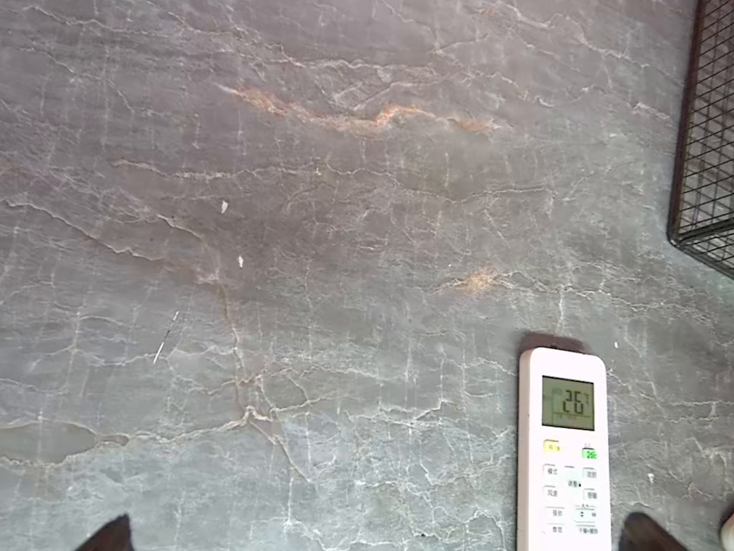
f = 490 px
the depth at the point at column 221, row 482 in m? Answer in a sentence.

The range from the camera to the point at column 221, row 482 is 0.237 metres.

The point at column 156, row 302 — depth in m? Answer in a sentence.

The z-distance from the camera to the point at column 156, row 302 is 0.244 metres.

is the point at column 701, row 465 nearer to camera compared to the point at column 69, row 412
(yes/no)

No

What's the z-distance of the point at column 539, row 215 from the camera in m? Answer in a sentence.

The camera's distance to the point at column 539, row 215 comes out to 0.329 metres.

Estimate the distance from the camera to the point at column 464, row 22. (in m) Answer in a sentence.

The camera's distance to the point at column 464, row 22 comes out to 0.343 metres.

